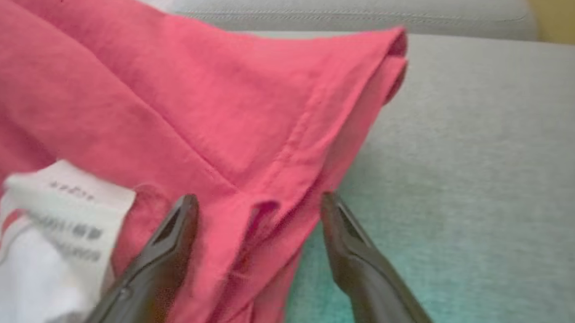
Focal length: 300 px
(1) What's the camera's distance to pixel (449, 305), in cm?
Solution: 10.1 cm
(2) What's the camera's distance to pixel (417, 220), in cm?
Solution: 12.4 cm
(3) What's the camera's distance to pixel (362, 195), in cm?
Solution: 13.2 cm
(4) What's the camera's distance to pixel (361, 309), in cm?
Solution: 7.3 cm
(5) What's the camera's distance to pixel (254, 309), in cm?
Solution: 9.2 cm
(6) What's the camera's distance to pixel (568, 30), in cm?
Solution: 43.3 cm
